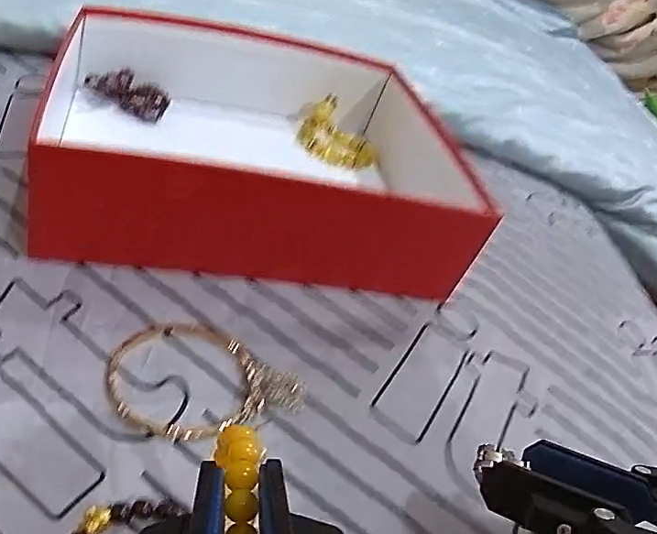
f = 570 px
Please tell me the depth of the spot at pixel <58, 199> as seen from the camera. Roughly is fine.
Approximately 8 in.
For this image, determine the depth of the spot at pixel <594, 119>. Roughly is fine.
Approximately 28 in.
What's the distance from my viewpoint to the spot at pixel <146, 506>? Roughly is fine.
Approximately 7 in.
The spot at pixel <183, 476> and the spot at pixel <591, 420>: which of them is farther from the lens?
The spot at pixel <591, 420>.
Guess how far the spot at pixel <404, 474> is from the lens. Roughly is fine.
Approximately 9 in.
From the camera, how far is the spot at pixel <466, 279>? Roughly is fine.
Approximately 14 in.
